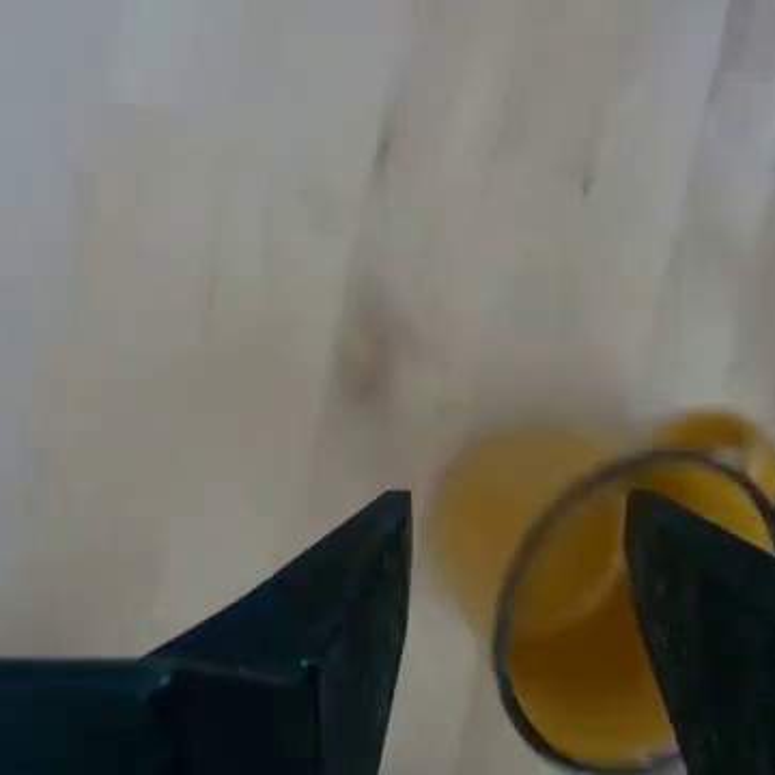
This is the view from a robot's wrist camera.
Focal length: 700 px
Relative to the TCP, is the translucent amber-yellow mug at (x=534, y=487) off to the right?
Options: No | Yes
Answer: Yes
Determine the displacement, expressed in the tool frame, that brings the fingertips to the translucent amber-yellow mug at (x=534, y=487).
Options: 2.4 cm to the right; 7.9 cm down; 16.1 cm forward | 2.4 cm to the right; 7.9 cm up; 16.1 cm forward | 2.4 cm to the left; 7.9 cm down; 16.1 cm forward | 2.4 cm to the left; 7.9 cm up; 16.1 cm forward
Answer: 2.4 cm to the right; 7.9 cm down; 16.1 cm forward
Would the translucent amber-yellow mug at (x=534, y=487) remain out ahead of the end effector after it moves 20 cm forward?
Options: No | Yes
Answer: No
